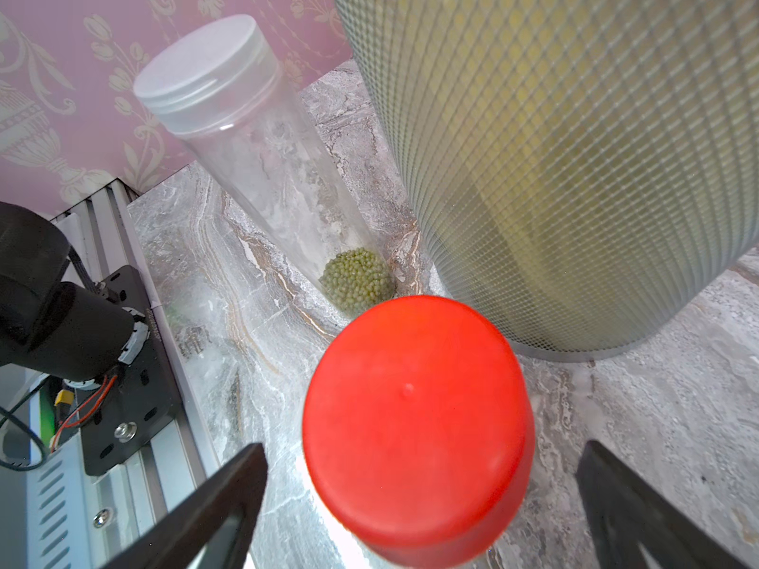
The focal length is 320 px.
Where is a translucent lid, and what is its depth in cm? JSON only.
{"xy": [209, 69], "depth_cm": 12.0}
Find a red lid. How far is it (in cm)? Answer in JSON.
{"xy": [418, 408], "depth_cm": 8.5}
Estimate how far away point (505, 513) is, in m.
0.08
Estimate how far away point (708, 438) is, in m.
0.18
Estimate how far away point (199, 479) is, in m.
0.22
